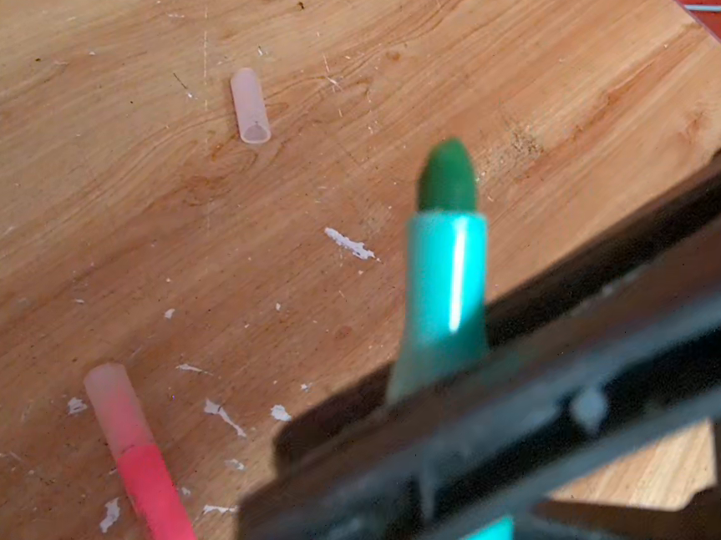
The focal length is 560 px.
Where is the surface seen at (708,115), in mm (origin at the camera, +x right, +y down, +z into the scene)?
(266, -111, 403)

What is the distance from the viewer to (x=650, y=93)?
40.3cm

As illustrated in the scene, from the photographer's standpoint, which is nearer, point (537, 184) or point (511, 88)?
point (537, 184)

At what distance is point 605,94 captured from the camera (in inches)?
15.43

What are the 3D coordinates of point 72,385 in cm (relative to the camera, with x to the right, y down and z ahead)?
(-11.7, 4.6, 25.4)

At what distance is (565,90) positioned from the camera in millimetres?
387

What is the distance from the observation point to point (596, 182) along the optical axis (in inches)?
13.89

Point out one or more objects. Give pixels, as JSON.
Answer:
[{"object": "uncapped green pen", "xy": [448, 289]}]

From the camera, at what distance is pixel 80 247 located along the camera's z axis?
0.282 meters

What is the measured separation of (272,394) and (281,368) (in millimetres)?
12

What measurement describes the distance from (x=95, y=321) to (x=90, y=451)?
53mm

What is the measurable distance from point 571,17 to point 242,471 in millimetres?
379

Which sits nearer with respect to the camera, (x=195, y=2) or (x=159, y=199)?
(x=159, y=199)

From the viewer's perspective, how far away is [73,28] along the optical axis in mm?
338

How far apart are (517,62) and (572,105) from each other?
4.8 cm

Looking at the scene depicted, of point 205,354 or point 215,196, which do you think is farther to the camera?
point 215,196

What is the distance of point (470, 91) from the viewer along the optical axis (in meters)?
0.370

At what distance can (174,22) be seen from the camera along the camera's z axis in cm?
35.2
